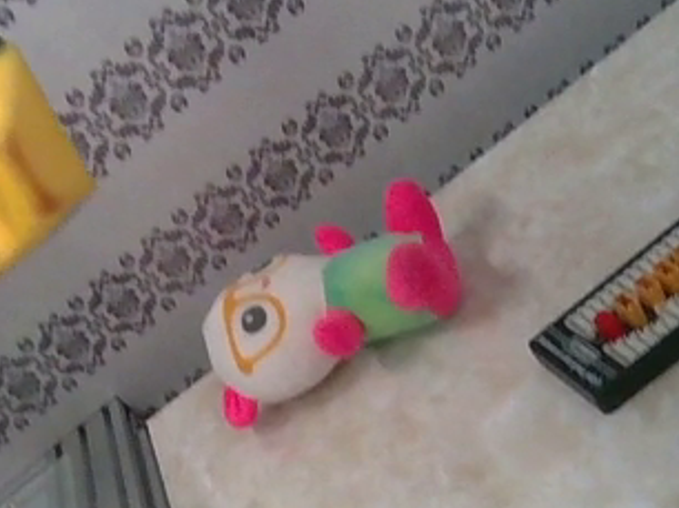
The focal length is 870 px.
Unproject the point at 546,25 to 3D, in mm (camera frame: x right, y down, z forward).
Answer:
(175, -193, 796)

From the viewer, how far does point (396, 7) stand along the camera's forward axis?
2.447 feet

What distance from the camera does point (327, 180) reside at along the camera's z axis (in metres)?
0.781

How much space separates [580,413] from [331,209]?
1.160 feet

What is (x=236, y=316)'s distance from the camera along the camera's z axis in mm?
621

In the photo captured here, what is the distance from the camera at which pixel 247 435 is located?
2.111 ft

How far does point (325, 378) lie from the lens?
0.643 meters

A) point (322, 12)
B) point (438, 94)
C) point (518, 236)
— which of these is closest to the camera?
point (518, 236)

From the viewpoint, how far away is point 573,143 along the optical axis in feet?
2.255

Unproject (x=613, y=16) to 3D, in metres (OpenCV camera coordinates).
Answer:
(0.234, -0.203, 0.812)

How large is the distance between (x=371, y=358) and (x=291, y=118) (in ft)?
0.763

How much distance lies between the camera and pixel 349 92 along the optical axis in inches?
29.91

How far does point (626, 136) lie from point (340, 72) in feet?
0.766

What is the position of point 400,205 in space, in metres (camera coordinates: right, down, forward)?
(0.041, -0.033, 0.627)

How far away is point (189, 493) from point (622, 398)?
1.048 feet

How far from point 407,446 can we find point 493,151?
29.0cm

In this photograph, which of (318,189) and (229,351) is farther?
(318,189)

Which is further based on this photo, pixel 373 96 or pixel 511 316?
pixel 373 96

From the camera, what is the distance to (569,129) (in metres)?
0.704

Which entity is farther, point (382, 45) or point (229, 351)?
point (382, 45)

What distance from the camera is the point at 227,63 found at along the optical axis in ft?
2.347

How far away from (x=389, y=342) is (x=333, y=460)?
0.331ft

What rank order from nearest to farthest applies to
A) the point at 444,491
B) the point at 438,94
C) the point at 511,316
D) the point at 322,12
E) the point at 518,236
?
the point at 444,491 → the point at 511,316 → the point at 518,236 → the point at 322,12 → the point at 438,94
